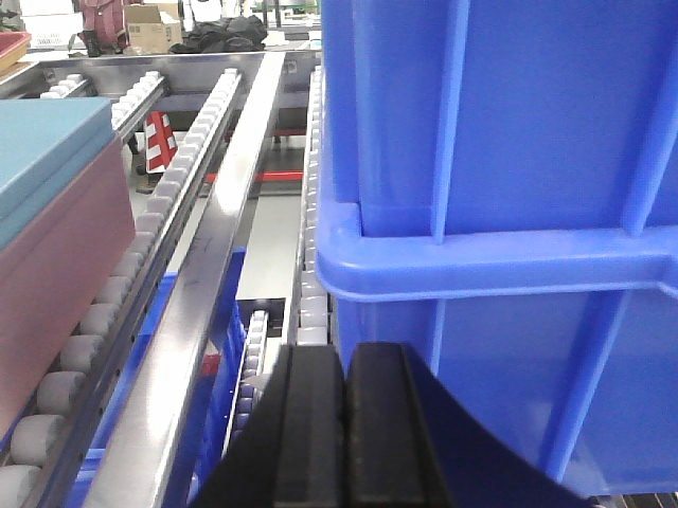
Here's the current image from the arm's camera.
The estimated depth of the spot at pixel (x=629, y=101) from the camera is 17.7 centimetres.
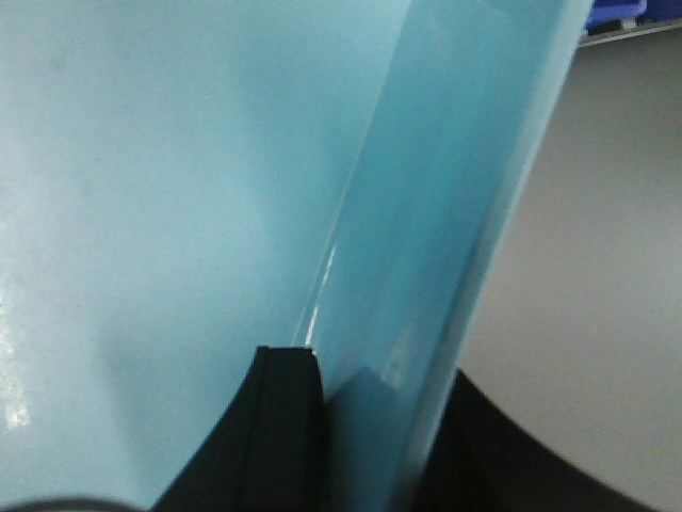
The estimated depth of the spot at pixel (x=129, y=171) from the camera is 15.8 centimetres.
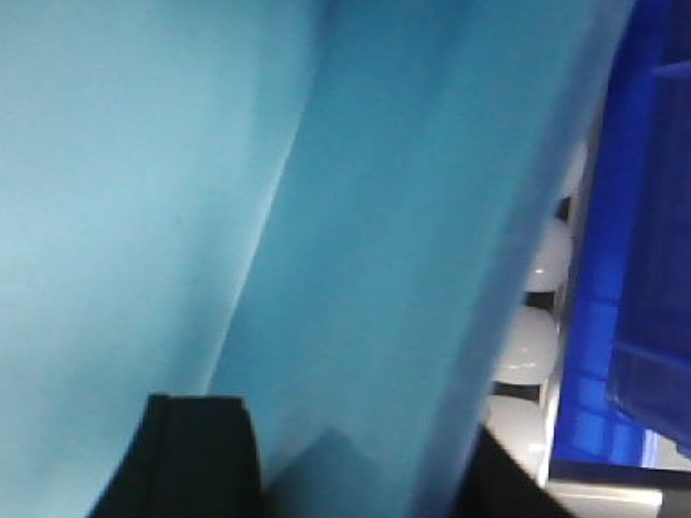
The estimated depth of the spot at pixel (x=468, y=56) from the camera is 9.6 centimetres.
